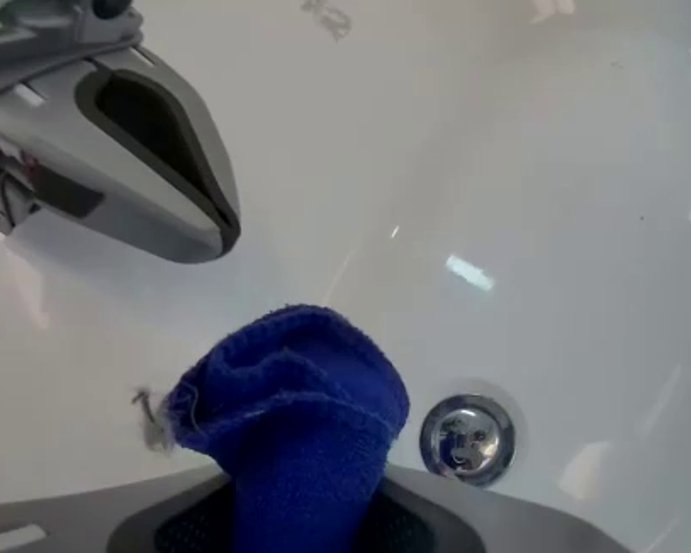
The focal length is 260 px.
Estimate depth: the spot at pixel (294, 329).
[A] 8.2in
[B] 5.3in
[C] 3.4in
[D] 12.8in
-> C
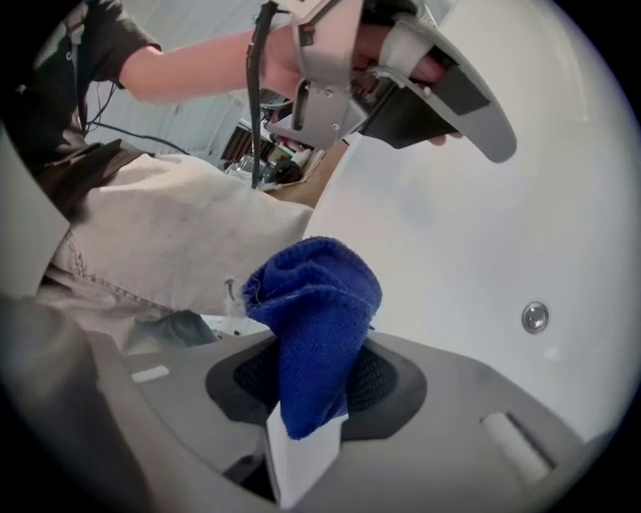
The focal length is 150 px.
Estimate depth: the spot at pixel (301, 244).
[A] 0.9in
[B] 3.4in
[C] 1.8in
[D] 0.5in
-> B
